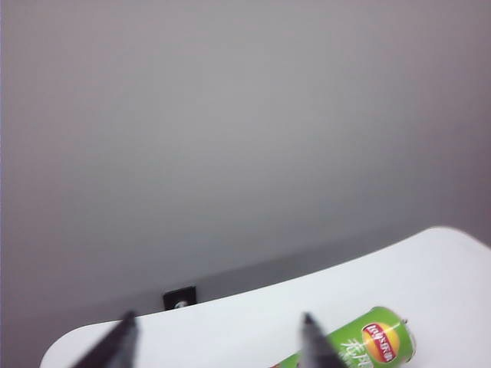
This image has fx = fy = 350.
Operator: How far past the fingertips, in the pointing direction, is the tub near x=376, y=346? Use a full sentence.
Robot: The forward offset of the tub near x=376, y=346 from the gripper's fingertips along the approach axis is 18.1 cm.
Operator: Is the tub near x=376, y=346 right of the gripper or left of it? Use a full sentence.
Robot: In this image, the tub near x=376, y=346 sits on the gripper's right.
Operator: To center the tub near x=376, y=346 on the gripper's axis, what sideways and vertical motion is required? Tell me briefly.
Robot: It's 14.0 cm to the right and 25.3 cm down.
